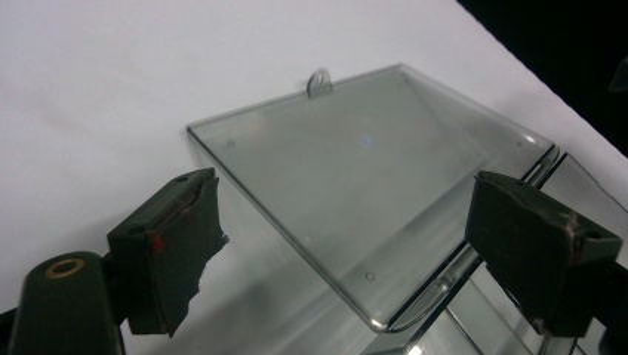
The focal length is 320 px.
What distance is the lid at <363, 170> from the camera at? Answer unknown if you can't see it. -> About 0.188 metres.
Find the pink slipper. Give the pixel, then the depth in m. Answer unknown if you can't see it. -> unknown
